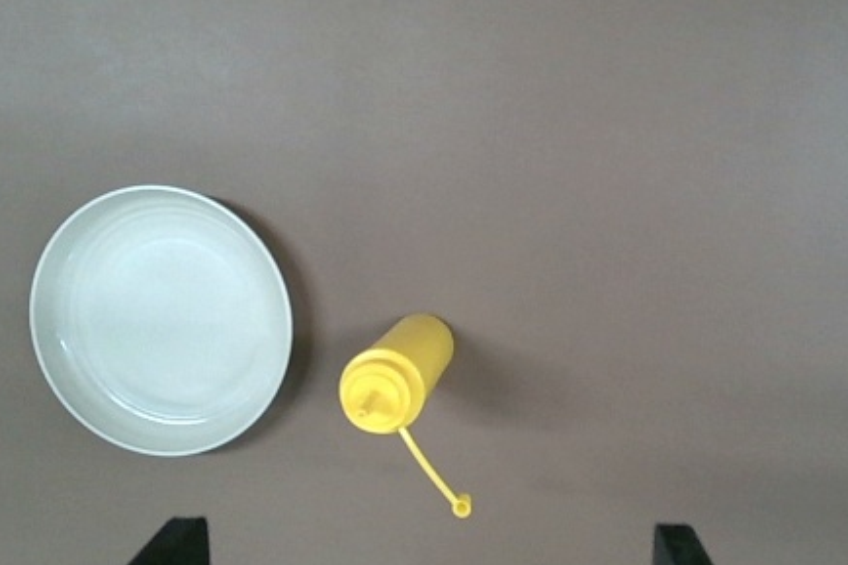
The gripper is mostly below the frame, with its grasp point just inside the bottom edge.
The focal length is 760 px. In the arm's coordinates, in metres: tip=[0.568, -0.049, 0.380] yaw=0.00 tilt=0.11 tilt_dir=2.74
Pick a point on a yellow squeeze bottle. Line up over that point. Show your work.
Yellow squeeze bottle: pixel (395, 374)
Spot straight below the gripper: (519, 308)
Error right in the image ≈ -0.059 m
Error up in the image ≈ -0.016 m
Image right, in the arm's axes = (cos(yaw), sin(yaw)) = (cos(0.00), sin(0.00)) = (1.000, 0.000)
Image up, in the arm's axes = (-sin(yaw), cos(yaw)) = (0.000, 1.000)
Move = error right × image right + error up × image up = -0.059 × (1.000, 0.000) + (-0.016) × (0.000, 1.000) = (-0.059, -0.016) m
Goal = tip + move = (0.568, -0.049) + (-0.059, -0.016) = (0.509, -0.065) m
Length of the move = √((-0.059)² + (-0.016)²) = 0.061 m
Lined up before the move (within 0.02 m)? 0.061 ≥ 0.02, so no
